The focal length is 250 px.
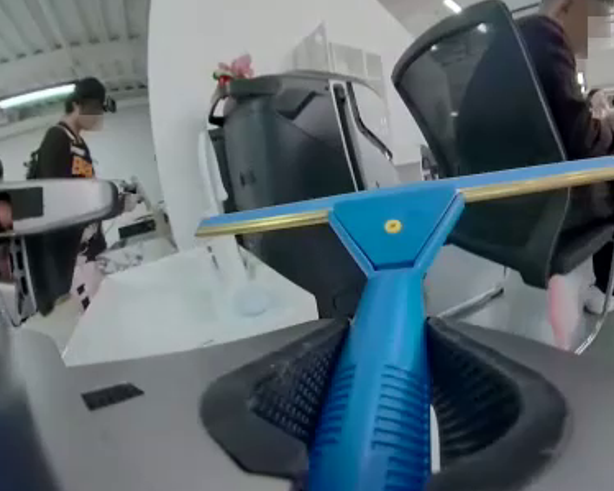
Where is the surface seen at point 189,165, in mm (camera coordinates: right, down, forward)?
(-564, -351, 1141)

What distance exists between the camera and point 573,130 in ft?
0.864

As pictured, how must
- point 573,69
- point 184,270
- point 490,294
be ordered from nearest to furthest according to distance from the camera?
point 573,69
point 184,270
point 490,294

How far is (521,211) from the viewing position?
43.1 centimetres

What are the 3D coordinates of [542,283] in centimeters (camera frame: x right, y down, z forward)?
(50.0, 11.2, 39.4)

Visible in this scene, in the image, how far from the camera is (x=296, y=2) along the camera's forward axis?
5.977 ft

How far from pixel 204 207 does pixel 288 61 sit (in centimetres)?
171.7

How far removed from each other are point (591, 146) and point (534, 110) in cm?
16.4

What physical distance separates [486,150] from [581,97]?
254 mm

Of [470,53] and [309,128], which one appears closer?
[470,53]

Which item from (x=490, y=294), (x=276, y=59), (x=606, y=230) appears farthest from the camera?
(x=276, y=59)

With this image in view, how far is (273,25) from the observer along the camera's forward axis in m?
1.817

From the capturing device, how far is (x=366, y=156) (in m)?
0.947

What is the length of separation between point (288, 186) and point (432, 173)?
295.7 centimetres

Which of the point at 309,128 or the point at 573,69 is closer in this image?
the point at 573,69

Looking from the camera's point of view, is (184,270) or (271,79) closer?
(271,79)

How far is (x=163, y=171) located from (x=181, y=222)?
0.247 metres

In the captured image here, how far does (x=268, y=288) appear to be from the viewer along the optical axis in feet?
1.716

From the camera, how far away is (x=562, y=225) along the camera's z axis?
1.119 ft

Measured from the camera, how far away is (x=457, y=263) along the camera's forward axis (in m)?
1.366

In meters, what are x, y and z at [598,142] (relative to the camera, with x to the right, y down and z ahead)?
(0.577, -0.187, 0.248)

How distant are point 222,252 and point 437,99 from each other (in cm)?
66.2

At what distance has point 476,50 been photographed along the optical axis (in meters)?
0.301
